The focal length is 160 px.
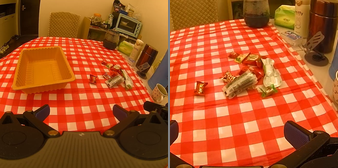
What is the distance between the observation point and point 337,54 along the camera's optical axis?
1.400 ft

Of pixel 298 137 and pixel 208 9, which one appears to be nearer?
pixel 298 137

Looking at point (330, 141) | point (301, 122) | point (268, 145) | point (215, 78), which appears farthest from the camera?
point (215, 78)

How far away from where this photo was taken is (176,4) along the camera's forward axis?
1.172 metres

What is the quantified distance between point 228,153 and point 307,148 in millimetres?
250

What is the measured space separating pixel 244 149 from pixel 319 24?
0.482 metres

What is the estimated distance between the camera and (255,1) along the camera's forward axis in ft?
2.222

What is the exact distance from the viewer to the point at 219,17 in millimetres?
1548

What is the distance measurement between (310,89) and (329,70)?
123 millimetres

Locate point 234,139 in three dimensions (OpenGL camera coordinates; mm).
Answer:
(-38, -114, -316)

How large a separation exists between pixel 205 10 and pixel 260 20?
80.6cm

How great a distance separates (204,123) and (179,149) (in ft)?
0.277

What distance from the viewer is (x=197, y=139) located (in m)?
0.312

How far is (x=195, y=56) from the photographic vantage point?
1.860ft

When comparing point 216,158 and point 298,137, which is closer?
point 298,137

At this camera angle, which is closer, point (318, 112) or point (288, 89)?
point (318, 112)

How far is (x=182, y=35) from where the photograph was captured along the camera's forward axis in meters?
0.750

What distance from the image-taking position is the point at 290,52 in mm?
562

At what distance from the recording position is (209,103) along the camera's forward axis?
15.37 inches

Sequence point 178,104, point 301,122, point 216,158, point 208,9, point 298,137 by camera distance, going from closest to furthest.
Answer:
1. point 298,137
2. point 216,158
3. point 301,122
4. point 178,104
5. point 208,9

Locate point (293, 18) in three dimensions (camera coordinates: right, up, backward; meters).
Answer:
(0.201, 0.316, -0.726)

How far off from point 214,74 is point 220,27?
1.293 ft

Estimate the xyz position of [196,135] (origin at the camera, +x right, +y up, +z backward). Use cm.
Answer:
(-12.0, -11.2, -31.9)
